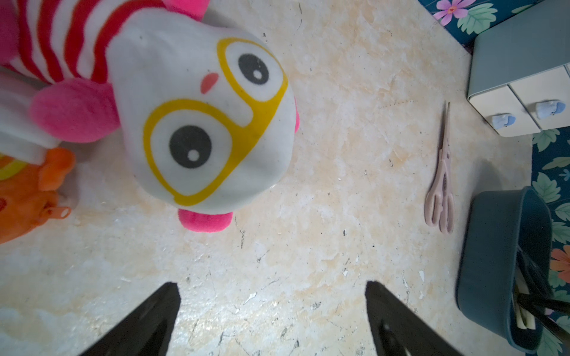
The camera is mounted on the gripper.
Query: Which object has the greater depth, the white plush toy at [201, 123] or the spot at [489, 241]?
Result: spot at [489, 241]
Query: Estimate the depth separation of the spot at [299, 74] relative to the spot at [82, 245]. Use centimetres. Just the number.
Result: 8.1
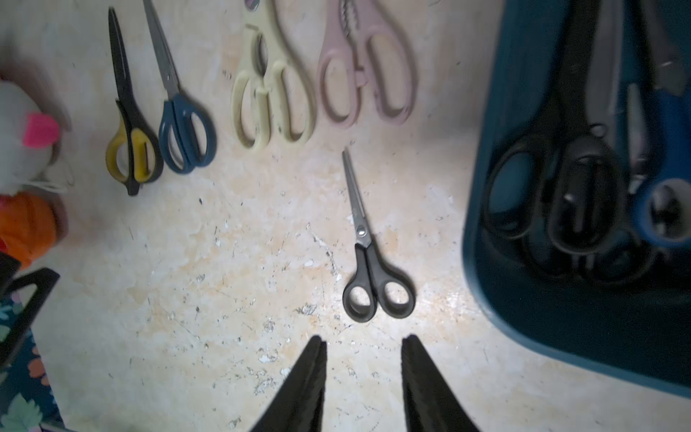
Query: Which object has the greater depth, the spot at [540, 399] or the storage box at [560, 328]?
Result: spot at [540, 399]
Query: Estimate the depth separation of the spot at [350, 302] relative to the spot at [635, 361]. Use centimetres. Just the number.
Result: 10.9
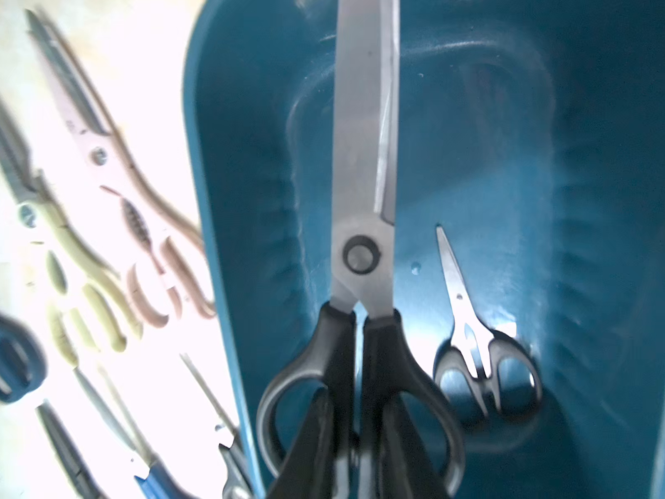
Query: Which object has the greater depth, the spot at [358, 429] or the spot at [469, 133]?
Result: spot at [469, 133]
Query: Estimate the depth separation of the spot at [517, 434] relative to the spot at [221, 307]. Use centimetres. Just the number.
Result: 4.1
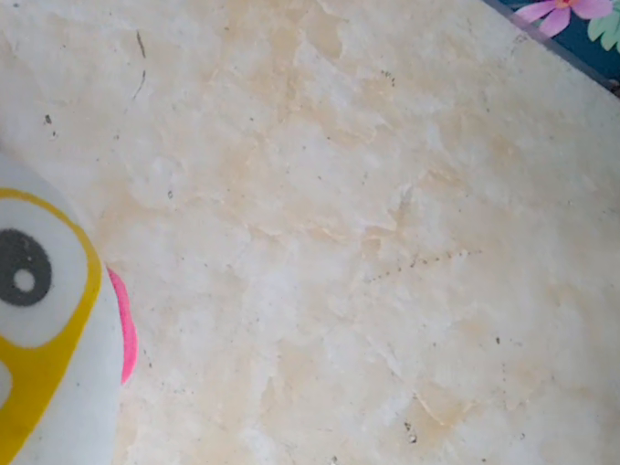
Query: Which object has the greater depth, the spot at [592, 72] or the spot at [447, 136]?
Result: spot at [592, 72]
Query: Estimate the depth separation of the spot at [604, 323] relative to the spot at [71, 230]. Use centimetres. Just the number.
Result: 31.6
